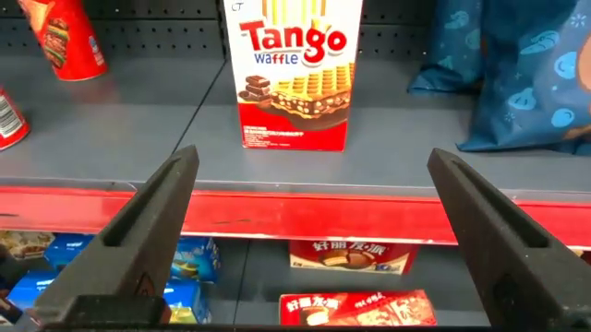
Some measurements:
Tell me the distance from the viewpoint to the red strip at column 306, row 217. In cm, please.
That's 26.4 centimeters.

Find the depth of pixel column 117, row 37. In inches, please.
Estimated at 19.1 inches.

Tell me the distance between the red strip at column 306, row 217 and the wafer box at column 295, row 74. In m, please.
Close to 0.126 meters.

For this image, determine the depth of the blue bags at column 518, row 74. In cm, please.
Looks like 27.1 centimeters.

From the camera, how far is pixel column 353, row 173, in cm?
Depth: 27.7 centimeters.

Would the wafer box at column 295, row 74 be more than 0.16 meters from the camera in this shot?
yes

